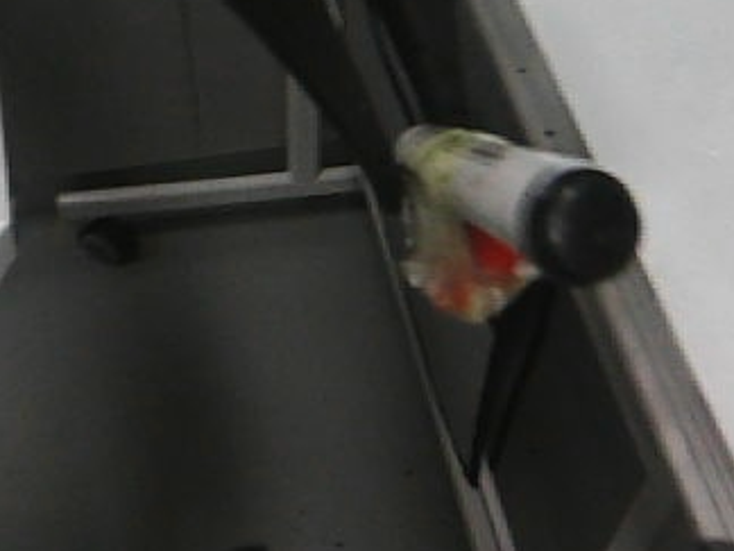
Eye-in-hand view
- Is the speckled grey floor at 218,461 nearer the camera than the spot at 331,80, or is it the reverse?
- the spot at 331,80
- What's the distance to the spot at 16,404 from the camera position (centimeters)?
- roughly 131.5cm
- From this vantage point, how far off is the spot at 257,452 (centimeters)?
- roughly 127.4cm
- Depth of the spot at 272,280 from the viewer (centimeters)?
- roughly 142.0cm
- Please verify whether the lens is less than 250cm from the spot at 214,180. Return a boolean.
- true
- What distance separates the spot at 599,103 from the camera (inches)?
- roughly 15.7in
